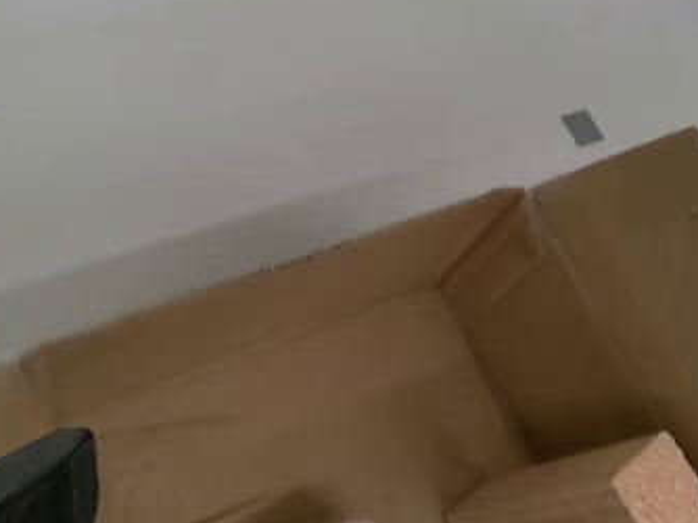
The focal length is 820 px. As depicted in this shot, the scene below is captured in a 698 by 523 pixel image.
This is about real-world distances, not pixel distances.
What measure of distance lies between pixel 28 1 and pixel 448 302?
29.2 centimetres

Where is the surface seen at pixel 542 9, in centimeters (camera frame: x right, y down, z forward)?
(13.8, -18.0, 61.4)

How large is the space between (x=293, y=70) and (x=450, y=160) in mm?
110

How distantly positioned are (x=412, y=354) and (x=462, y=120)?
0.576 ft

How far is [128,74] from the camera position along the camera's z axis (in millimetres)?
475

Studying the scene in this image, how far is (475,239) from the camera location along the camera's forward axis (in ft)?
1.362

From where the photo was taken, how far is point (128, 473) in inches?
14.46

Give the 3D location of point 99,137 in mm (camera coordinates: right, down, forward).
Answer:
(-136, -67, 450)

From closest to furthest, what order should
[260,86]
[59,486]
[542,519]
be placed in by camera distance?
[59,486], [542,519], [260,86]

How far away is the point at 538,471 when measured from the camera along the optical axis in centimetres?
36.8

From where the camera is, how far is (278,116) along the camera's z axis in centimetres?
49.4

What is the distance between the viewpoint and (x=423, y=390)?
1.413 ft

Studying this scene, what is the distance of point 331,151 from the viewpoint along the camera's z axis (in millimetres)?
494

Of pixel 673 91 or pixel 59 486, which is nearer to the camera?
pixel 59 486

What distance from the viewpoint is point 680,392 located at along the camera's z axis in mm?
338

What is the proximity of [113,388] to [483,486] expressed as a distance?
0.185 m

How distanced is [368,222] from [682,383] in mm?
201

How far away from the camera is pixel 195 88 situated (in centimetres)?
48.5

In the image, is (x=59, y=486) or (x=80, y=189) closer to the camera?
(x=59, y=486)

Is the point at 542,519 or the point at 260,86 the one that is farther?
the point at 260,86

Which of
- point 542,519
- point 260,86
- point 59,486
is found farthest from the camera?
point 260,86

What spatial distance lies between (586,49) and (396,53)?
0.152 m

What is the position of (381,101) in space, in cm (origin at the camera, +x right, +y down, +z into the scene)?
(1.9, -9.9, 52.4)
